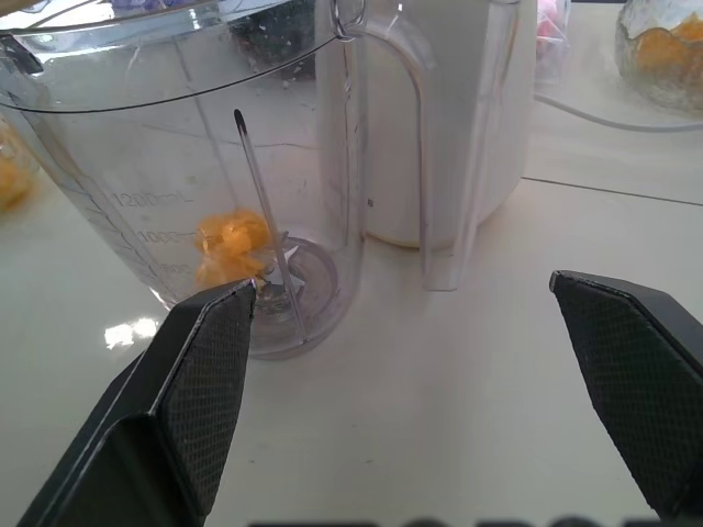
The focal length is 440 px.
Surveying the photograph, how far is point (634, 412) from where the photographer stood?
7.2 centimetres

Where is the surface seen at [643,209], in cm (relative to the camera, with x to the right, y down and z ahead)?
(19.6, -3.5, 29.3)

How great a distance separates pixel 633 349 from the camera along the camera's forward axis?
0.237ft

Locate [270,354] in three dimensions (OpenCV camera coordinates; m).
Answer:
(-0.042, 0.049, 0.233)

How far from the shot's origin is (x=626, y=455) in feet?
0.24

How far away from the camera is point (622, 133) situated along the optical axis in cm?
35.2

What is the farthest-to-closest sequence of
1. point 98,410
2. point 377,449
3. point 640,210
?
1. point 640,210
2. point 377,449
3. point 98,410

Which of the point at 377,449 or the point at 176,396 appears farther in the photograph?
the point at 377,449

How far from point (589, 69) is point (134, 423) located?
1.621 ft

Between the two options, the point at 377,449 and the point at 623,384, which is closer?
the point at 623,384

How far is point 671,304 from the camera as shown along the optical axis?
0.238 feet

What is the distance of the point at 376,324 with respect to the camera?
0.806 feet

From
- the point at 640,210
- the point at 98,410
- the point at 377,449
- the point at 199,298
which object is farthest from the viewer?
the point at 640,210

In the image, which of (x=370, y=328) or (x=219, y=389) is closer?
(x=219, y=389)

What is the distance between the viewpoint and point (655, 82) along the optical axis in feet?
1.27

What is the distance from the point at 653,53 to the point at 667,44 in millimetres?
11

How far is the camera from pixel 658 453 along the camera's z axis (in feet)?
0.22

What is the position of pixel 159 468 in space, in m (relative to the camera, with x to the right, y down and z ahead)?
(-0.026, 0.028, 0.059)

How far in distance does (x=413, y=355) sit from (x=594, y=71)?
36.0 cm

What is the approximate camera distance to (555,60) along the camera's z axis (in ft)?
1.42

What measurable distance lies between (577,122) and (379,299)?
24.9cm

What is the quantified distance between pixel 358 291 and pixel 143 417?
206mm
